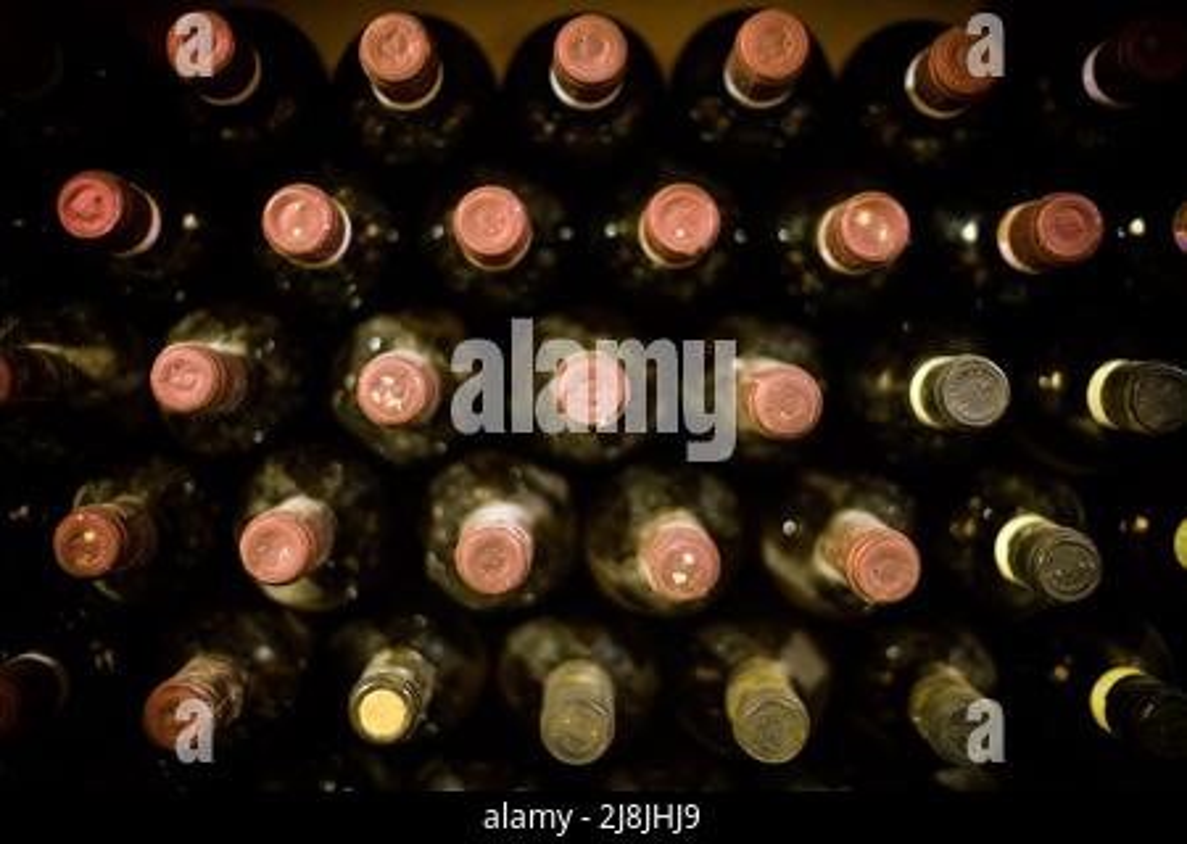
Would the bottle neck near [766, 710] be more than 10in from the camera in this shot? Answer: yes
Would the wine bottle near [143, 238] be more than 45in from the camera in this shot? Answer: no
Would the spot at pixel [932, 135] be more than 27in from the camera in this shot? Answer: no
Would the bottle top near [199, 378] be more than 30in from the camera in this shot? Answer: no
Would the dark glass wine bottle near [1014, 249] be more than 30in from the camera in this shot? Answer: no
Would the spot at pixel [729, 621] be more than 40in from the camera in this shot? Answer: no
